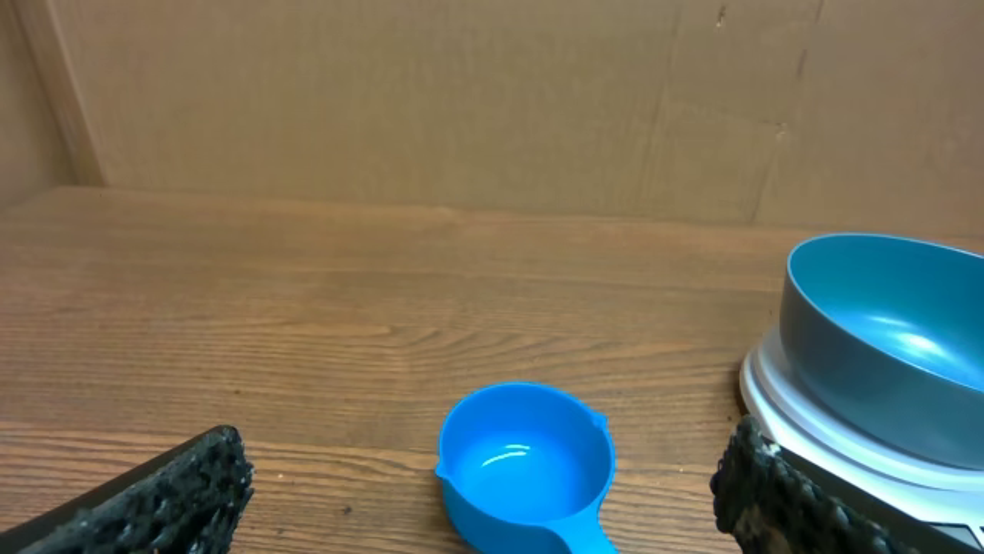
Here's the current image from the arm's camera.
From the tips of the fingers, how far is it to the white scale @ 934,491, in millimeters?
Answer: The white scale @ 934,491 sits 299 millimeters from the gripper's fingertips.
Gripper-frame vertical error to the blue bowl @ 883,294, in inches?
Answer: The up/down move of the end effector in its own frame that lines it up with the blue bowl @ 883,294 is 3.7 inches down.
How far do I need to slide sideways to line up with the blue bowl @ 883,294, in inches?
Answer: The horizontal offset in the image from the tool tip to the blue bowl @ 883,294 is 10.9 inches to the right.
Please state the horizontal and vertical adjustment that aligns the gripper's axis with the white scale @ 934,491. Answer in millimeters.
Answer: Aligning the claw with the white scale @ 934,491 in the tool frame takes 234 millimeters to the right and 145 millimeters down.
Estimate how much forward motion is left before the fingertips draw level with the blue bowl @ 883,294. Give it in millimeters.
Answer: The forward offset of the blue bowl @ 883,294 from the gripper's fingertips along the gripper's pointing direction is 241 millimeters.
